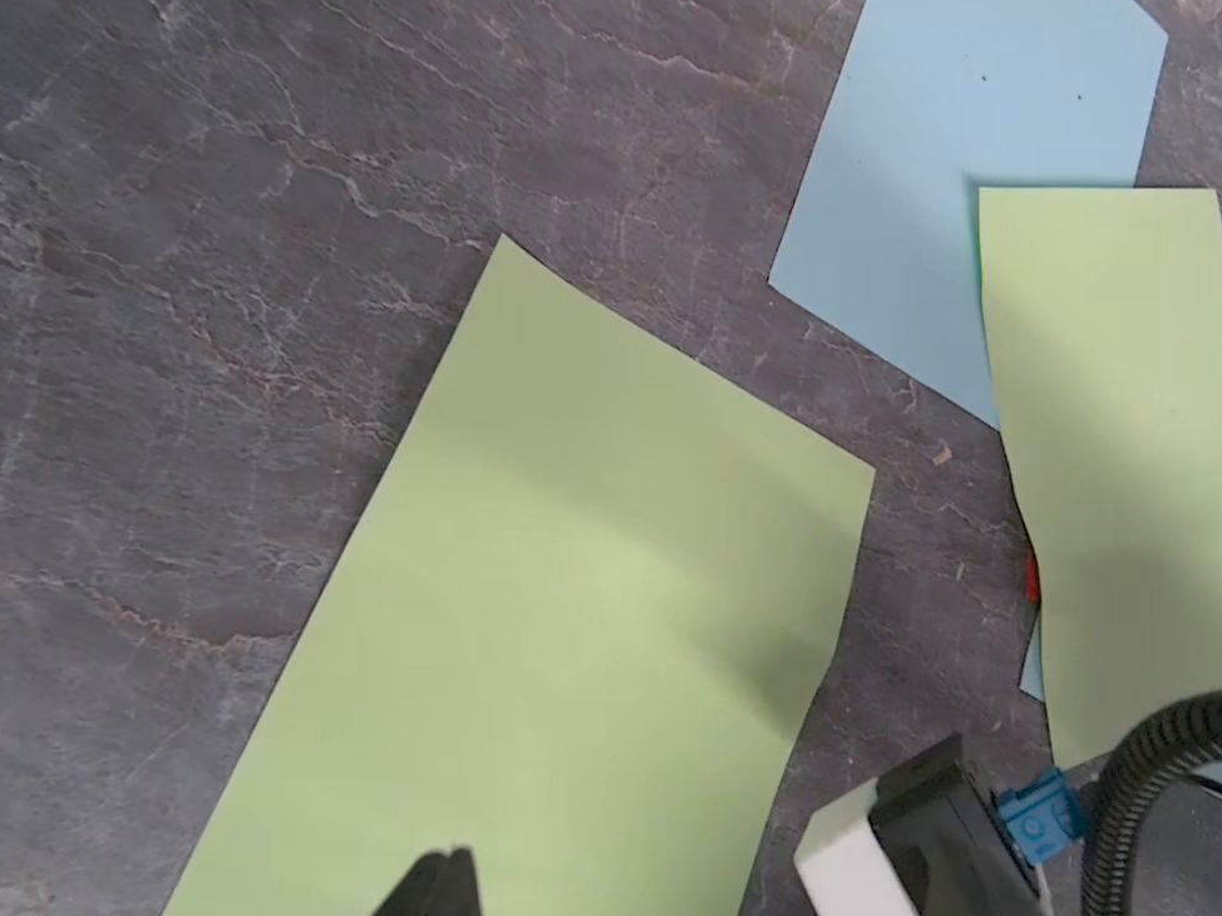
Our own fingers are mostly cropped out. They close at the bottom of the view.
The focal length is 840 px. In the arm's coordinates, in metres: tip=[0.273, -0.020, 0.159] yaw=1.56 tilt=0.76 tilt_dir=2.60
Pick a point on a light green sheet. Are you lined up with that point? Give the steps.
Light green sheet: pixel (557, 665)
Going straight down, the gripper lands at: (456, 722)
Offset right in the picture ≈ 0.027 m
Offset up in the picture ≈ 0.013 m
Picture right, in the arm's axes = (cos(yaw), sin(yaw)) = (cos(1.56), sin(1.56)) = (0.011, 1.000)
Picture up, in the arm's axes = (-sin(yaw), cos(yaw)) = (-1.000, 0.011)
Move = offset right * picture right + offset up * picture up = 0.027 * (0.011, 1.000) + 0.013 * (-1.000, 0.011) = (-0.013, 0.027) m
Goal = tip + move = (0.273, -0.020) + (-0.013, 0.027) = (0.260, 0.007) m
Length of the move = sqrt((-0.013)^2 + 0.027^2) = 0.030 m
Lined up (within 0.02 m)? 0.030 >= 0.02, so no
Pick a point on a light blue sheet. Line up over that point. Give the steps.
Light blue sheet: pixel (1000, 59)
Going straight down, the gripper lands at: (456, 722)
Offset right in the picture ≈ 0.205 m
Offset up in the picture ≈ 0.230 m
Picture right, in the arm's axes = (cos(yaw), sin(yaw)) = (cos(1.56), sin(1.56)) = (0.011, 1.000)
Picture up, in the arm's axes = (-sin(yaw), cos(yaw)) = (-1.000, 0.011)
Move = offset right * picture right + offset up * picture up = 0.205 * (0.011, 1.000) + 0.230 * (-1.000, 0.011) = (-0.228, 0.208) m
Goal = tip + move = (0.273, -0.020) + (-0.228, 0.208) = (0.045, 0.188) m
Length of the move = sqrt((-0.228)^2 + 0.208^2) = 0.309 m
Already lined up (within 0.02 m)? 0.309 >= 0.02, so no
